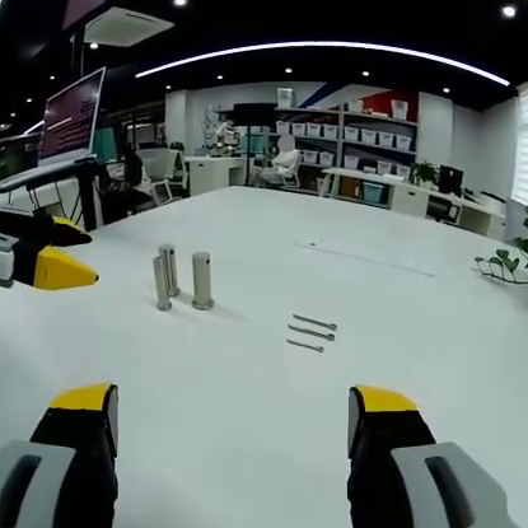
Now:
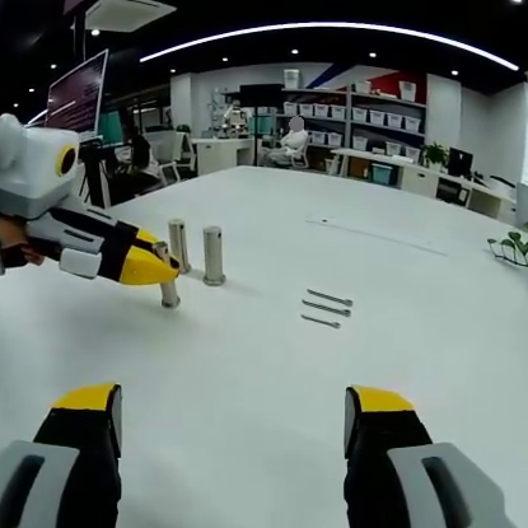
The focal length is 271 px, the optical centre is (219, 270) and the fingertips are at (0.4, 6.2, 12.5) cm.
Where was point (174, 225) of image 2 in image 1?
[165, 250]
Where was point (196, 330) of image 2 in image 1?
[186, 351]
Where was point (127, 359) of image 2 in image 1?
[120, 375]
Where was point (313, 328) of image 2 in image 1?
[298, 352]
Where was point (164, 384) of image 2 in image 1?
[156, 401]
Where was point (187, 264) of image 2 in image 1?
[176, 287]
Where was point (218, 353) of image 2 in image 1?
[206, 374]
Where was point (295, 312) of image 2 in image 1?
[281, 336]
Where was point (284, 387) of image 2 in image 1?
[269, 408]
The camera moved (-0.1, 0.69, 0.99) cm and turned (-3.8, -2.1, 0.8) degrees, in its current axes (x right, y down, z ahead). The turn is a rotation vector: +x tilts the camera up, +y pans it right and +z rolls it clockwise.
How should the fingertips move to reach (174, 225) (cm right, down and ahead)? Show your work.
In image 1: (165, 250)
Lens distortion: small
Corrected for the turn = (165, 250) rotated by (3.8, 2.1, -0.8) degrees = (175, 233)
Disparity in y = 233 − 225 = 8 px, too small to triangulate
Depth ≈ 30.1 cm
Right of the camera = (x − centre x) × depth ÷ focal length = (174 − 219) × 30.1 ÷ 271 = -5.0 cm
Down from the camera = (y − centre y) × depth ÷ focal length = (225 − 270) × 30.1 ÷ 271 = -5.0 cm
From the fingertips = (right, down, depth) − fingertips = (-5.0, -5.0, 30.1) − (0.4, 6.2, 12.5) = (-5.4, -11.2, 17.6) cm
Between the fingers? no
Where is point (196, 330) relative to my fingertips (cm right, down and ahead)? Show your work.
In image 1: (186, 351)
Lens distortion: small
Corrected for the turn = (186, 351) rotated by (3.8, 2.1, -0.8) degrees = (198, 332)
Disparity in x = 198 − 196 = 2 px, too small to triangulate
Depth ≈ 24.0 cm
Right of the camera = (x − centre x) × depth ÷ focal length = (196 − 219) × 24.0 ÷ 271 = -2.0 cm
Down from the camera = (y − centre y) × depth ÷ focal length = (330 − 270) × 24.0 ÷ 271 = 5.3 cm
From the fingertips = (right, down, depth) − fingertips = (-2.0, 5.3, 24.0) − (0.4, 6.2, 12.5) = (-2.4, -0.9, 11.5) cm
Between the fingers? no
